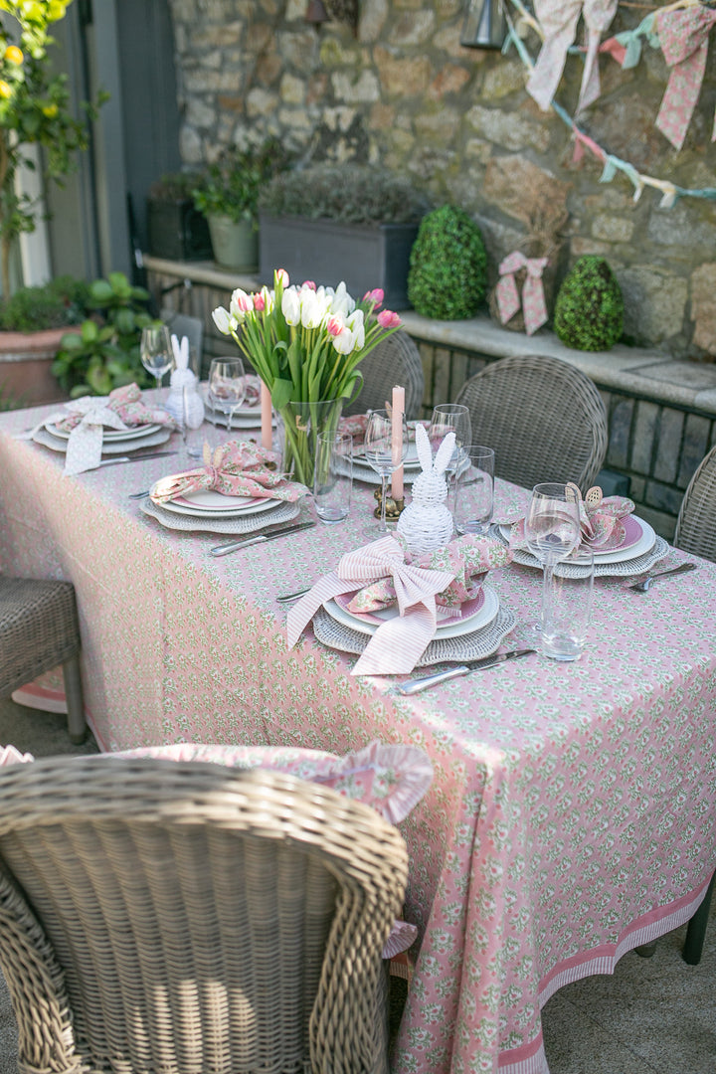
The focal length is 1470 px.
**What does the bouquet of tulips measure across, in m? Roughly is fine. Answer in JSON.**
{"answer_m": 0.4}

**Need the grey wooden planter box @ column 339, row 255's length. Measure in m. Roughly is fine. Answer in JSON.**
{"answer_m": 0.5}

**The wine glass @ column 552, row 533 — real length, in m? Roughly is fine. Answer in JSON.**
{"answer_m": 0.2}

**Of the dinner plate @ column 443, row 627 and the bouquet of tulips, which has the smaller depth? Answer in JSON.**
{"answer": "dinner plate"}

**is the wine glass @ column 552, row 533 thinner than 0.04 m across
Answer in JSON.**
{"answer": false}

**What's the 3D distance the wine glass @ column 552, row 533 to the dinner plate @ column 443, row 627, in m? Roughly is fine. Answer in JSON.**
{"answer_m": 0.2}

